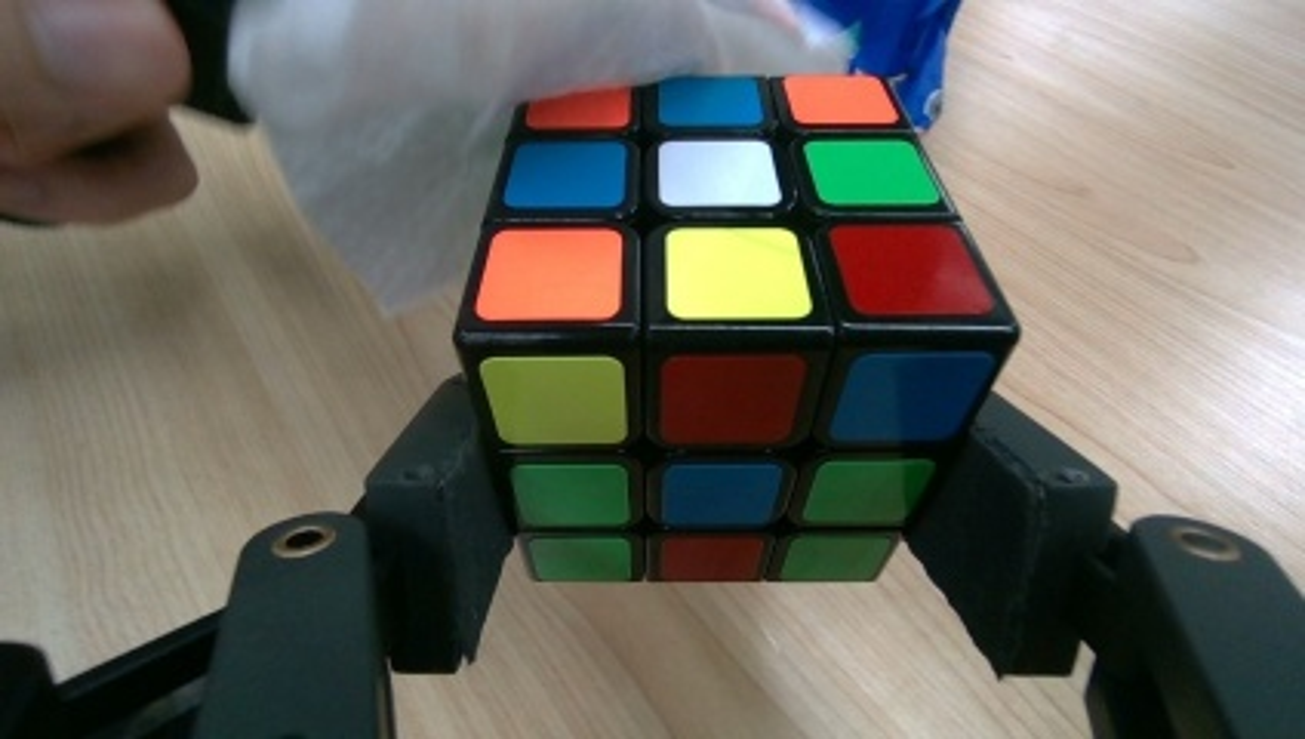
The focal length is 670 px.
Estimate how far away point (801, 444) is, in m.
0.077
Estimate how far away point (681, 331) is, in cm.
6.6
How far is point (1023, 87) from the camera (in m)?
0.288
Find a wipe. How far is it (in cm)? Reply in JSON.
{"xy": [377, 84], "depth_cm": 8.5}
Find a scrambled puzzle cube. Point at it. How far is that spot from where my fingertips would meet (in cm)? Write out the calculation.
Where the fingertips would meet: at (703, 408), depth ≈ 11.2 cm
Scrambled puzzle cube: at (737, 331), depth ≈ 6.6 cm
Ahead = object depth - fingertip depth = 6.6 - 11.2 = -4.6 cm
Right of the fingertips ≈ 0.0 cm
Down from the fingertips ≈ -1.0 cm
Total distance = √(ahead² + right² + down²) = √((-4.6)² + 0.0² + (-1.0)²) = 4.7 cm
